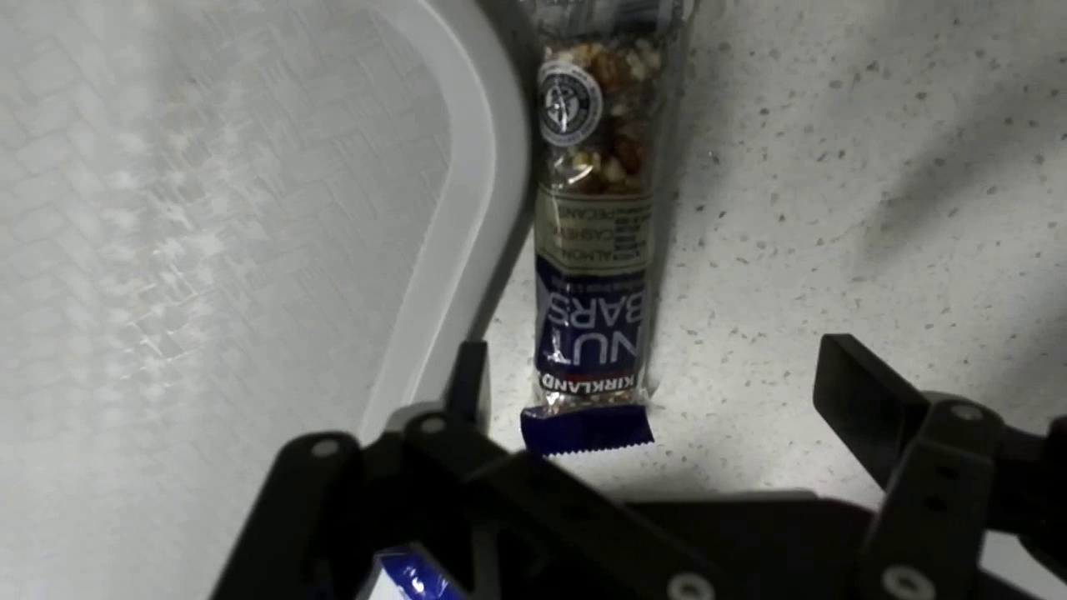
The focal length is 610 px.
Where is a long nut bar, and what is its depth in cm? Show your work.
Location: (602, 165)
Opposite edges: (603, 43), (603, 193)
Size in the image = 193 - 43 = 150 px
Actual size ≈ 3.6 cm
Depth = focal length · actual size / size in the image = 610 · 3.6 / 150 = 14.6 cm
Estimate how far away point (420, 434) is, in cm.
11.0
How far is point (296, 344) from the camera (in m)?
0.199
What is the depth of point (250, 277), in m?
0.187
